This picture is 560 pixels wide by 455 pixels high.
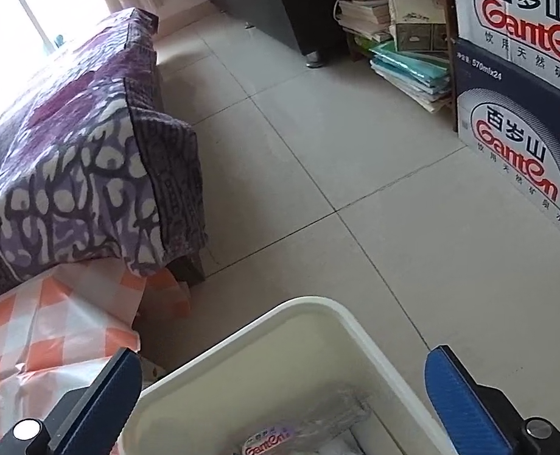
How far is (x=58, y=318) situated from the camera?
0.391m

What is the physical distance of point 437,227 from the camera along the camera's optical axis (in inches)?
23.89

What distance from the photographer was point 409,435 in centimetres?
28.8

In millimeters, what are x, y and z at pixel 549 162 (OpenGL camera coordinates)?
(423, 109, -474)

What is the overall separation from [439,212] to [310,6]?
27.59 inches

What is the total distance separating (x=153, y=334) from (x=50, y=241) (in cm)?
27.0

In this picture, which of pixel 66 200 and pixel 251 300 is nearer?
pixel 66 200

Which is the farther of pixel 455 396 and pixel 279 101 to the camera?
pixel 279 101

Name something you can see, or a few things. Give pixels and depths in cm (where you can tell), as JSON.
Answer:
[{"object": "clear plastic water bottle", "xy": [286, 438]}, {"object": "white bin", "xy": [316, 304], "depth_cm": 28.6}]

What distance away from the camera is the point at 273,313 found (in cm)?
29.3

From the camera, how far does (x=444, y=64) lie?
2.168ft

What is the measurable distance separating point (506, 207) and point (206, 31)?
5.969 ft

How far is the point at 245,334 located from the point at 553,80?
1.728ft

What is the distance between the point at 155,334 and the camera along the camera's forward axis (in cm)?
64.4

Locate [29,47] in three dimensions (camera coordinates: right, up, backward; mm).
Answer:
(-1664, 1232, -1880)

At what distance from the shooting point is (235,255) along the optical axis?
2.327 feet

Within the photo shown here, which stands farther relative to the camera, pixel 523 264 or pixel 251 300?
pixel 251 300

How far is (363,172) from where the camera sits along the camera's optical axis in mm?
749
